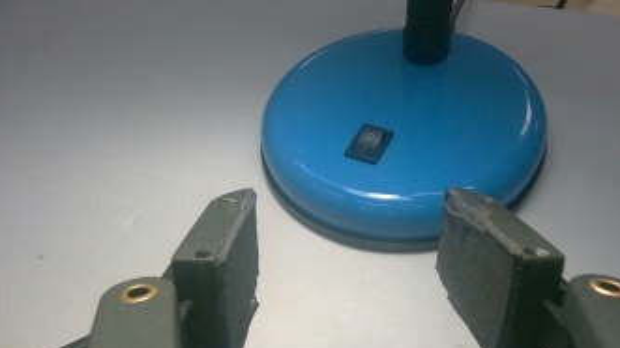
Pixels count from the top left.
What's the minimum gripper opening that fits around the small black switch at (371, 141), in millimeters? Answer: roughly 14mm
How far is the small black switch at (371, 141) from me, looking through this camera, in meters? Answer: roughly 0.184m
